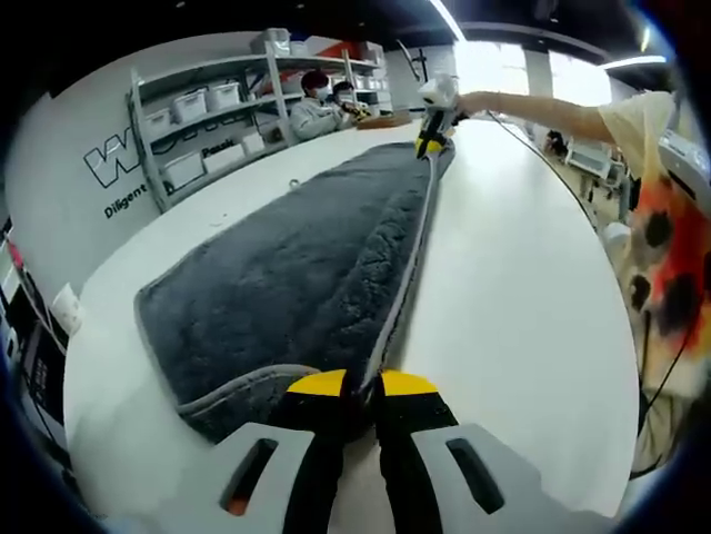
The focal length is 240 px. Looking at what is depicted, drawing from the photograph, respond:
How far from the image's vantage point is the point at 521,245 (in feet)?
0.64

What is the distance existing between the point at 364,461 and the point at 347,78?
397.8 cm

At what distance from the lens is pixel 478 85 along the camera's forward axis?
3781mm

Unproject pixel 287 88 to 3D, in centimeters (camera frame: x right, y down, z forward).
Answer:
(-94.9, -230.8, 231.2)

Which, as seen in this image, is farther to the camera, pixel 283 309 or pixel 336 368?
pixel 283 309

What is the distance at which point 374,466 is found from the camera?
0.272 ft

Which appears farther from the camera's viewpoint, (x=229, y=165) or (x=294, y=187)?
(x=229, y=165)

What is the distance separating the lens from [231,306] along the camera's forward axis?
0.579 ft

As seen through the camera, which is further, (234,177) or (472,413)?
(234,177)

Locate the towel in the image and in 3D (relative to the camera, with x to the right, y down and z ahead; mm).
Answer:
(300, 267), at (-53, 1, 204)

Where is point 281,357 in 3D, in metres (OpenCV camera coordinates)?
(-0.050, 0.058, 0.136)

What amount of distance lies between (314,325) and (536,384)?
5.81 inches

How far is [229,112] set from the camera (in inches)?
80.60

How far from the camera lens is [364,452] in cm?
9.0

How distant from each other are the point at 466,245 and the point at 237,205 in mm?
444

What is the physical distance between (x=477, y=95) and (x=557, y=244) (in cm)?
41.5

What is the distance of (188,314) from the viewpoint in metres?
0.17

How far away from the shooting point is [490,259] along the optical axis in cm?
18.6
